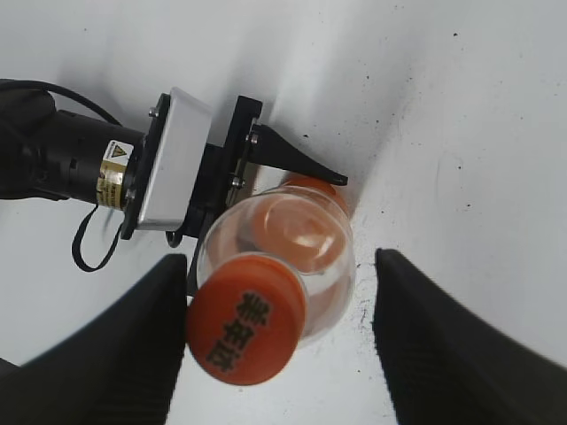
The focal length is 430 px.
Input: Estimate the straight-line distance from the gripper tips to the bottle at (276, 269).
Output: approximately 0.9cm
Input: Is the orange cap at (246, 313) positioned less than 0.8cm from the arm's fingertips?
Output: no
